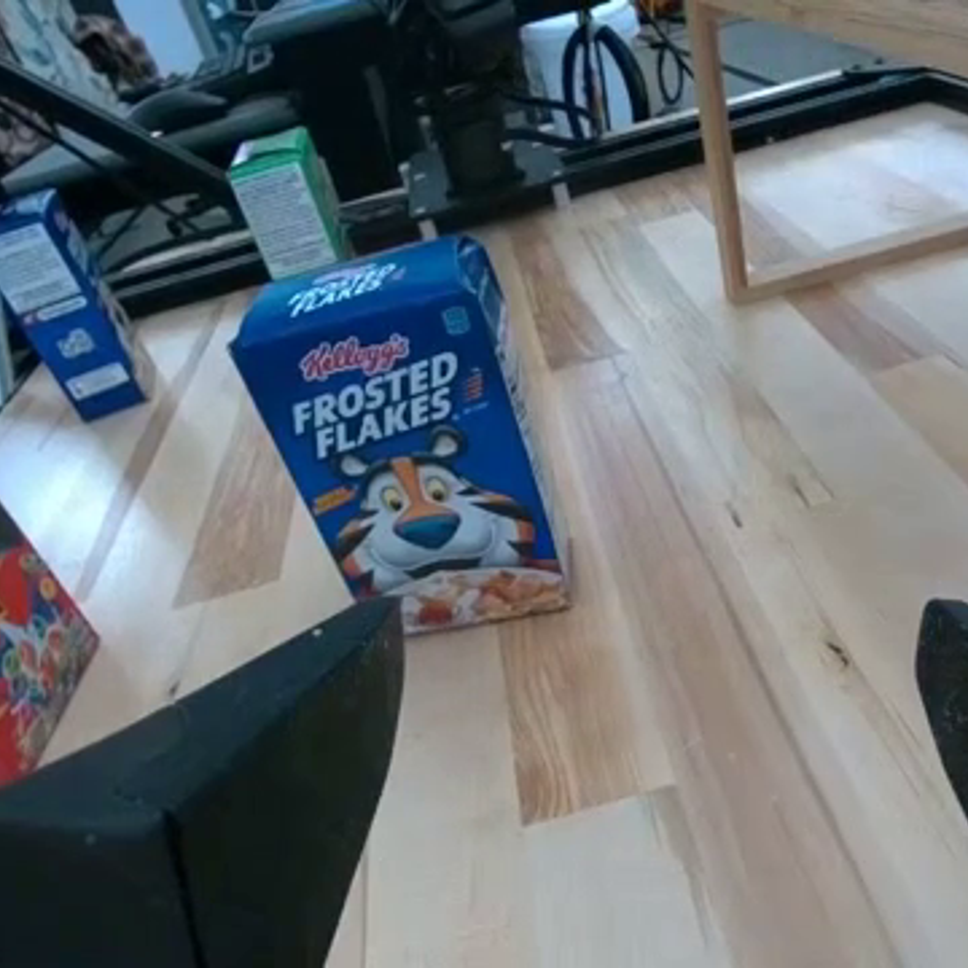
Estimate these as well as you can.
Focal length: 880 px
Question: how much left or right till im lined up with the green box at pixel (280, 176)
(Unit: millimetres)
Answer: left: 178

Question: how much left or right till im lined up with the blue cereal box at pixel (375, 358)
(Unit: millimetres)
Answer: left: 72

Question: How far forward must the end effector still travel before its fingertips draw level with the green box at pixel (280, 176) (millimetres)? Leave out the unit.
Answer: 409

